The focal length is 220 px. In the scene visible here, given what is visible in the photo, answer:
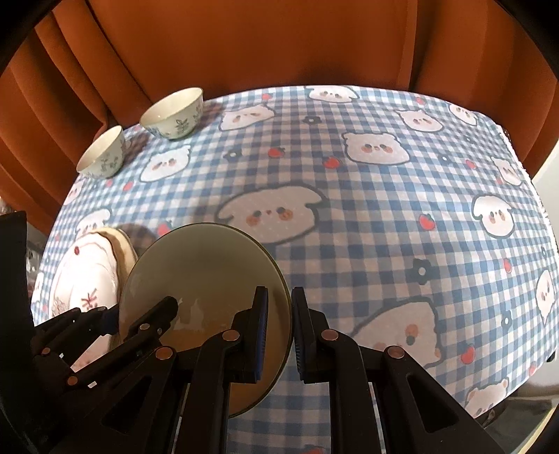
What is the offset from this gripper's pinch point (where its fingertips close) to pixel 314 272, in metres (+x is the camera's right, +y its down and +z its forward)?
(0.033, -0.006, 0.071)

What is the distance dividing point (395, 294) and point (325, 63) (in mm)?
433

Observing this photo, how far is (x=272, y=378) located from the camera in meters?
0.092

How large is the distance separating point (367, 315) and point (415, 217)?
12.9 centimetres

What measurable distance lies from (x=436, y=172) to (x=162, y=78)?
1.828ft

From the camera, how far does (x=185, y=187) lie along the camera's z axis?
275 millimetres

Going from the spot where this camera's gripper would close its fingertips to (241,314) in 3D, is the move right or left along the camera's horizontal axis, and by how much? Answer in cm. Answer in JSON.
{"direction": "left", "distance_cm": 1.9}

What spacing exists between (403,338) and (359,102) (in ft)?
1.316

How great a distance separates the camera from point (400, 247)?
200mm

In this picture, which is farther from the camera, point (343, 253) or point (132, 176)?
point (132, 176)

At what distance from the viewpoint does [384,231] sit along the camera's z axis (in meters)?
0.210

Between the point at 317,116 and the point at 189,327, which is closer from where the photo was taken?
the point at 189,327

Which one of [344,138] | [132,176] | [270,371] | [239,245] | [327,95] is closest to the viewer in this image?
[270,371]

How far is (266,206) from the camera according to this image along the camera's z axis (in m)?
0.242

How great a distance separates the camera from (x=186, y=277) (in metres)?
0.148

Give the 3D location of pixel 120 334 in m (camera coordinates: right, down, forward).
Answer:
(-0.108, 0.065, 0.108)

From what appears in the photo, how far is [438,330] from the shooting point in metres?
0.154

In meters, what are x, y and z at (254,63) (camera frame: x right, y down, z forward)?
(-0.048, -0.357, 0.325)

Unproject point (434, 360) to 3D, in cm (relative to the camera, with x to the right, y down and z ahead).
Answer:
(15.0, 11.6, 14.2)

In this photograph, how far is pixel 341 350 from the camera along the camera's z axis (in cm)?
6.8

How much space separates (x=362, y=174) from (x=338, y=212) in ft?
0.226

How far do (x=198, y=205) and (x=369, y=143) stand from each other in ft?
0.840

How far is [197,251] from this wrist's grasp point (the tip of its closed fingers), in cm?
6.6

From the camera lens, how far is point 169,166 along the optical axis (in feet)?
1.000

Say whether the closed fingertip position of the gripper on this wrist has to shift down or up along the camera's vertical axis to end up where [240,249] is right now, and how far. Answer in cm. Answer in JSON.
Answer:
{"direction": "up", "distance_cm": 3.1}

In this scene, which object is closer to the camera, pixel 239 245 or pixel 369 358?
pixel 369 358

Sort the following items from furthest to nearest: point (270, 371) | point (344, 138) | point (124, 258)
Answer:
point (344, 138) → point (124, 258) → point (270, 371)
